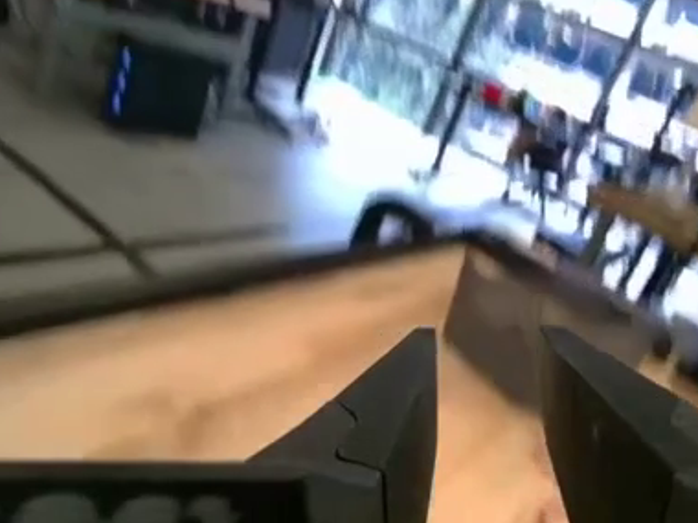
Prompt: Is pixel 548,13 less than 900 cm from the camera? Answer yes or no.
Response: yes

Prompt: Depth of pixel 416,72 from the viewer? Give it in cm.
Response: 449.1 cm

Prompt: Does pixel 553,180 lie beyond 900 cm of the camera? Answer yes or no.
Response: no

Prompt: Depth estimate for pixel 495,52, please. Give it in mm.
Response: 4172 mm

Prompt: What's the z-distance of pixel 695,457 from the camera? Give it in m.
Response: 0.056 m

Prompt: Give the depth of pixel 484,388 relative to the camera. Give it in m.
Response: 0.488 m

